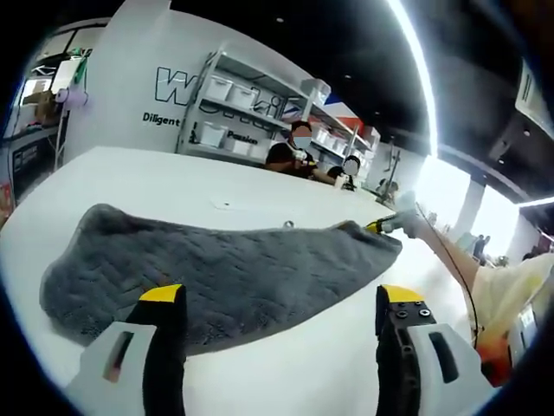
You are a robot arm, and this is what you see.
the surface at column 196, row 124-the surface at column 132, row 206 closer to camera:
The surface at column 132, row 206
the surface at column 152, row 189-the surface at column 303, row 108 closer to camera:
The surface at column 152, row 189
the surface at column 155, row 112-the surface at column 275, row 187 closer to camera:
The surface at column 275, row 187
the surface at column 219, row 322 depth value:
13 cm
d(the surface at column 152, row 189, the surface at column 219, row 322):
33 cm
